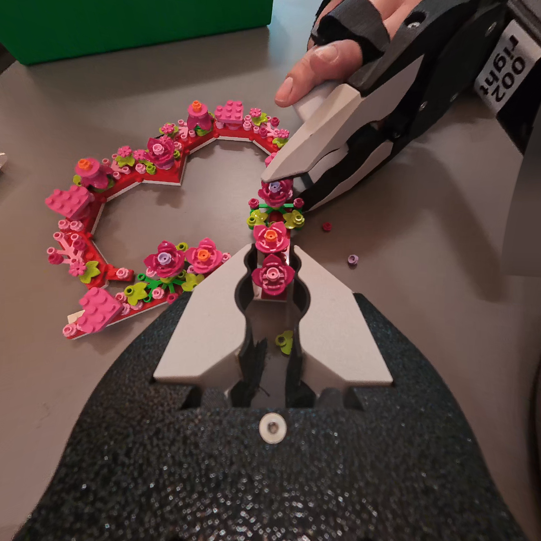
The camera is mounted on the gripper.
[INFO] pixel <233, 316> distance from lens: 0.083m.
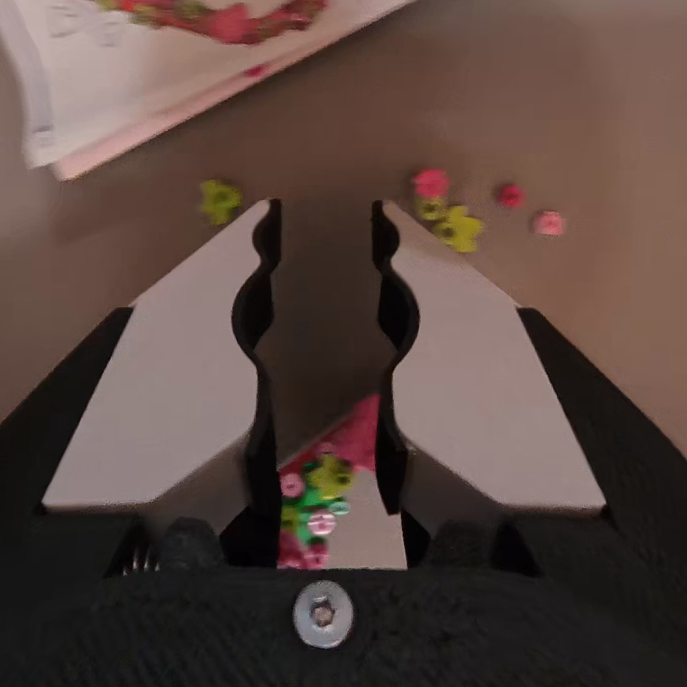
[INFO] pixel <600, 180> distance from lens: 0.164m.
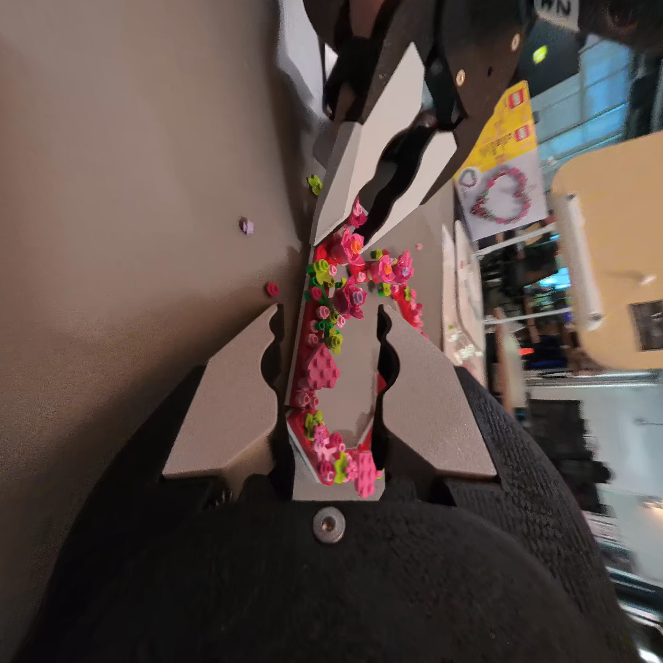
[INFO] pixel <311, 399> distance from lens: 0.139m.
